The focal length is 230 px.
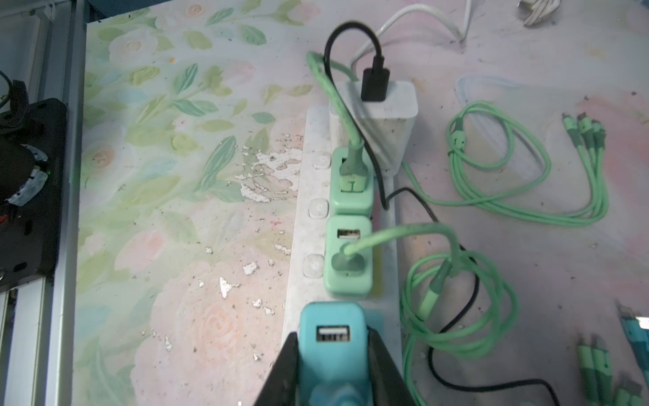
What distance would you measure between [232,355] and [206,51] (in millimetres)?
334

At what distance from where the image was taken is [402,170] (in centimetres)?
22.4

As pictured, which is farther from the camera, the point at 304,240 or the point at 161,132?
the point at 161,132

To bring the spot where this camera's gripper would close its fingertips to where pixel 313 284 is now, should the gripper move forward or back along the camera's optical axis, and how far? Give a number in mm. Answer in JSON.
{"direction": "forward", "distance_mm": 65}

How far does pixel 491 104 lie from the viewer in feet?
0.787

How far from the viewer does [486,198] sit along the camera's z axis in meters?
0.208

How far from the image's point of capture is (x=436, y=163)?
22.5 cm

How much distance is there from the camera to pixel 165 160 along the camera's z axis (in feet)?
0.784

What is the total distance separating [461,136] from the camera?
223mm

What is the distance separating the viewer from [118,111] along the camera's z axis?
26.6 cm

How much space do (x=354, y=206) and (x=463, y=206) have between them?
0.135 m

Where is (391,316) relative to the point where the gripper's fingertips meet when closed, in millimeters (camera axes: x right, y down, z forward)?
(42, 14, 56)

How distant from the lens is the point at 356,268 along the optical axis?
0.113 metres

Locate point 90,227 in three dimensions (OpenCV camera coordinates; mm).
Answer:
(-226, 13, 215)

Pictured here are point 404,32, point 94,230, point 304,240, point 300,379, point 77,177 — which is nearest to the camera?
point 300,379

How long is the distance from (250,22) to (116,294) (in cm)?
34.1

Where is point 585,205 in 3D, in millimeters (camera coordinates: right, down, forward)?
(230, -7, 205)

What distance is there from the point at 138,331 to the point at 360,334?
0.646 feet

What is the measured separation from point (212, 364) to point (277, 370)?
0.137 metres

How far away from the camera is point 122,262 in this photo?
20.2cm

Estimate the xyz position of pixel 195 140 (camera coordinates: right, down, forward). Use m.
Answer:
(-0.146, -0.073, 0.247)

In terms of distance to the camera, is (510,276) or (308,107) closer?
(510,276)

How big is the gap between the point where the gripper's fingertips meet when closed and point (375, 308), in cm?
6.7

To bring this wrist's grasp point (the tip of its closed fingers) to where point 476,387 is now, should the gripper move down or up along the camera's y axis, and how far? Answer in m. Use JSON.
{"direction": "down", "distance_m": 0.065}

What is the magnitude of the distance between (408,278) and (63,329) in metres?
0.281

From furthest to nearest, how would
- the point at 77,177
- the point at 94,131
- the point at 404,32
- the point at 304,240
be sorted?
the point at 404,32 → the point at 94,131 → the point at 77,177 → the point at 304,240

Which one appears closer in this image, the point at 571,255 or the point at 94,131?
the point at 571,255
